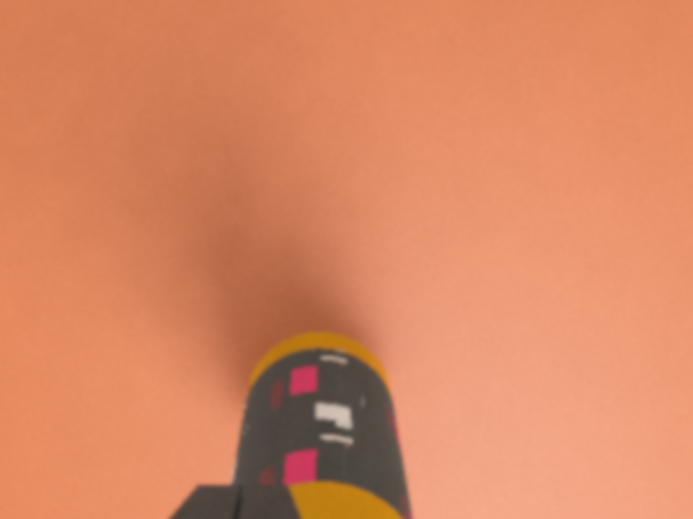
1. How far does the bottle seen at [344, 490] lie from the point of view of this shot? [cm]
22.9 cm.
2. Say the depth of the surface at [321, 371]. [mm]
295 mm.
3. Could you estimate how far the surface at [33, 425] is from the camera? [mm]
336 mm.
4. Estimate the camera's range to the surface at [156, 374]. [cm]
33.1 cm.
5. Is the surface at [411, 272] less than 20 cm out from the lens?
No.
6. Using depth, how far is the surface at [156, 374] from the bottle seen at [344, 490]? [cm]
12.4 cm.
